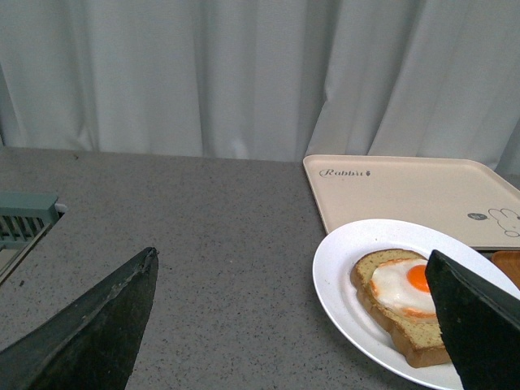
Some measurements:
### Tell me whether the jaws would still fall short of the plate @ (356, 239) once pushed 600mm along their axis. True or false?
false

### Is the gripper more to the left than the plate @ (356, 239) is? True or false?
true

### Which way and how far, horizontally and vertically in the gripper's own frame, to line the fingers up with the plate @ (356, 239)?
116mm right, 189mm down

